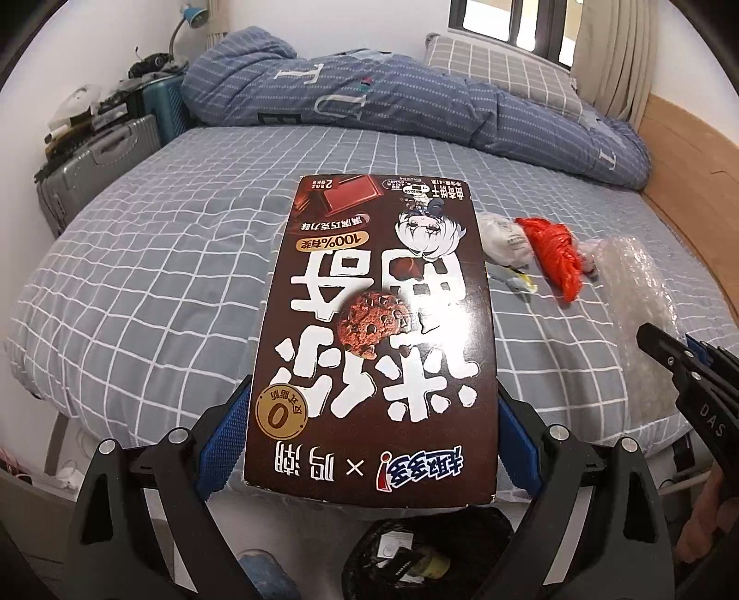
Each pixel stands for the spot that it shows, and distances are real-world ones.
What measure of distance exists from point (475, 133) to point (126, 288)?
0.898 metres

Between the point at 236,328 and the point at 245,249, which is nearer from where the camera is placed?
the point at 236,328

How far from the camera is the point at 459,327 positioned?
100 mm

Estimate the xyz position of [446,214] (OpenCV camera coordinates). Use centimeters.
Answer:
(3.7, -4.1, 12.3)

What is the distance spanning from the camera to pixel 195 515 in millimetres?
40

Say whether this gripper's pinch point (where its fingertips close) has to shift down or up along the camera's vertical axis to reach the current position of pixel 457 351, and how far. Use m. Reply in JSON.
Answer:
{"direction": "up", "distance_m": 0.018}

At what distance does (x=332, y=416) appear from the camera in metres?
0.089

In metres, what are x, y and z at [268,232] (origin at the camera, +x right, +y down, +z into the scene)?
(-0.121, -0.086, 0.326)

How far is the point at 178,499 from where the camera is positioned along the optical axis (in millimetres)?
43

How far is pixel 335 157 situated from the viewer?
0.548 m

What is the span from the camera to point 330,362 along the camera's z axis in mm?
97

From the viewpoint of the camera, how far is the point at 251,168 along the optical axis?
491 millimetres

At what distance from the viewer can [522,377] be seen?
21.5 centimetres

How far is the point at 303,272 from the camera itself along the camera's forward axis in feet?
0.372

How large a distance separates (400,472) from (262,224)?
0.336 metres

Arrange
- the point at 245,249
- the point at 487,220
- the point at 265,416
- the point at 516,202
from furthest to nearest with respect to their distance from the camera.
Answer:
the point at 516,202 → the point at 487,220 → the point at 245,249 → the point at 265,416

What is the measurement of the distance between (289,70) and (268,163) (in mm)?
461

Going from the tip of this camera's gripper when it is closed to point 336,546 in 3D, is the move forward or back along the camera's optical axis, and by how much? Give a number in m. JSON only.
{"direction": "forward", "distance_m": 0.042}

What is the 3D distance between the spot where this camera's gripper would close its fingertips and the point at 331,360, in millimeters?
38

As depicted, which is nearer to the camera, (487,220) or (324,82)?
(487,220)

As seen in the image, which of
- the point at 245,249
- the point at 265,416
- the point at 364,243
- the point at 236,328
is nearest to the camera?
the point at 265,416

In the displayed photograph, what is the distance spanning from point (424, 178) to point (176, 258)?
0.977ft

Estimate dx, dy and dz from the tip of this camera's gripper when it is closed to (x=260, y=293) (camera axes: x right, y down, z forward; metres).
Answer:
(-0.100, -0.044, 0.125)

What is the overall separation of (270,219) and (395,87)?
603mm

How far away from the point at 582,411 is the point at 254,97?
105.7 cm

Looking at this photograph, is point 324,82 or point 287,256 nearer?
point 287,256

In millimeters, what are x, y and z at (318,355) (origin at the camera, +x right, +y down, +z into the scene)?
(-17, 18, 98)
